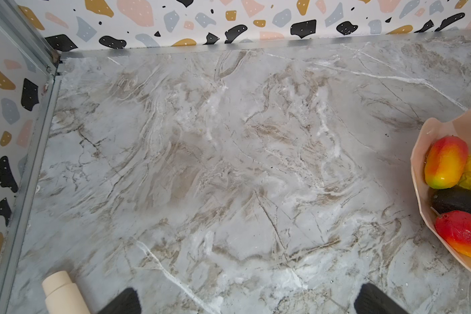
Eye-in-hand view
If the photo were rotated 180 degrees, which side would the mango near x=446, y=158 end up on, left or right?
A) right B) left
B) left
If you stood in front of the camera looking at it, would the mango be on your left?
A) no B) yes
B) yes
